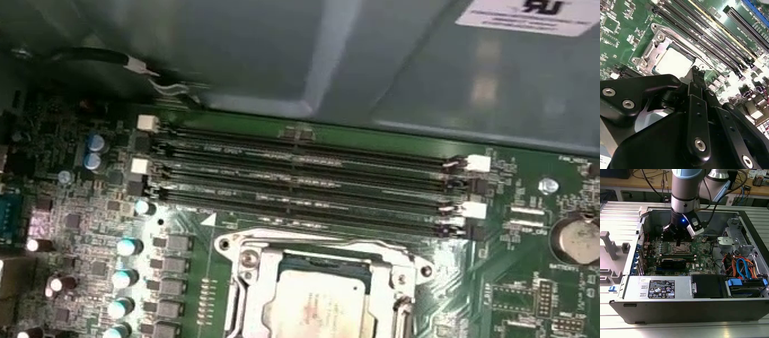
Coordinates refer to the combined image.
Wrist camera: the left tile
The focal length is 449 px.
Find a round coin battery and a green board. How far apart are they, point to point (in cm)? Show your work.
Round coin battery: at (579, 237), depth ≈ 19.9 cm
Green board: at (531, 302), depth ≈ 20.3 cm
Difference across the image ≈ 3.5 cm
Depth difference = 20.3 - 19.9 = 0.4 cm
Total distance = √(difference across the image² + depth difference²) = √(3.5² + 0.4²) = 3.5 cm
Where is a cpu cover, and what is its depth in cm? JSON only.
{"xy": [402, 320], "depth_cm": 20.1}
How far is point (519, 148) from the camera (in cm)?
21.0
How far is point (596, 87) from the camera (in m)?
0.140
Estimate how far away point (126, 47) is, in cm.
16.5
